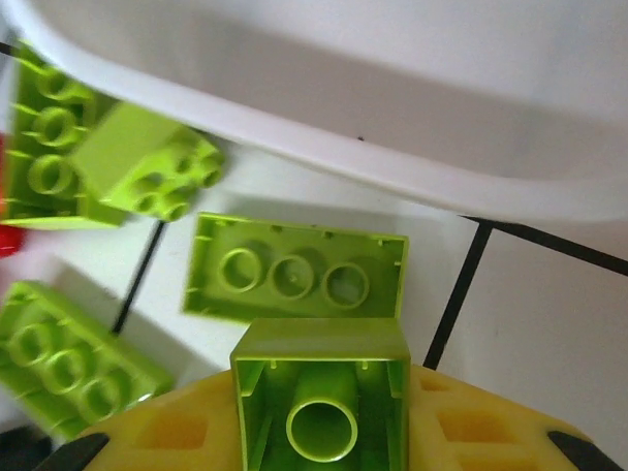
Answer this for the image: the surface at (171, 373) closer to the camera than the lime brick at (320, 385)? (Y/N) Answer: N.
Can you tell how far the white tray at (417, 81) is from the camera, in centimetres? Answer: That's 12.7 centimetres.
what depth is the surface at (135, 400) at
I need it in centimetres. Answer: Its depth is about 12.6 centimetres.
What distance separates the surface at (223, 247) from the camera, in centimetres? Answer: Looks like 12.5 centimetres.
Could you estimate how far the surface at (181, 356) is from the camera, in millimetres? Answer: Around 135 millimetres.
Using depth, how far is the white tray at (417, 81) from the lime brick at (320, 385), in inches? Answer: 3.9 inches
